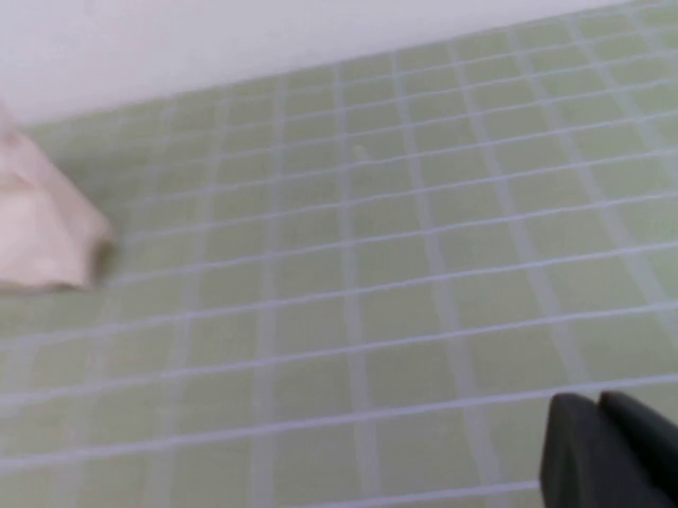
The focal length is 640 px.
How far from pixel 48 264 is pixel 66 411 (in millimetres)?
90

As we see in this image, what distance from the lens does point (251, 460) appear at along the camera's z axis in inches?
11.76

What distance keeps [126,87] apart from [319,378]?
37.8cm

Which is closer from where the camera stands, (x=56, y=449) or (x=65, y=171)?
(x=56, y=449)

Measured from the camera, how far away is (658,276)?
0.33 m

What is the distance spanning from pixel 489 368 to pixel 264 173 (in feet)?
0.76

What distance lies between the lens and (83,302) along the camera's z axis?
0.40 m

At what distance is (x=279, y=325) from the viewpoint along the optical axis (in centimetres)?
35.5

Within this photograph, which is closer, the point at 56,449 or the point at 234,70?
the point at 56,449

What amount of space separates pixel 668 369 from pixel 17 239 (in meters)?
0.34

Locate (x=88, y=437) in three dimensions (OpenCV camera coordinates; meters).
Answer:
(-0.125, 0.085, 0.325)

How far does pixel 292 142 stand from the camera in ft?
1.60

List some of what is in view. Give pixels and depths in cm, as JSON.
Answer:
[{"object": "pencil case", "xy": [37, 228], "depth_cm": 36.6}]

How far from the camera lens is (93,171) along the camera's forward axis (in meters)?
0.51

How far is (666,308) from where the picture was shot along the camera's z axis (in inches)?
12.39

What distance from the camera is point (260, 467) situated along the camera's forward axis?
0.29 m

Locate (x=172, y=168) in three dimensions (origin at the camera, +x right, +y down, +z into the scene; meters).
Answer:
(-0.125, -0.075, 0.490)

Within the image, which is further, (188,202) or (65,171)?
(65,171)
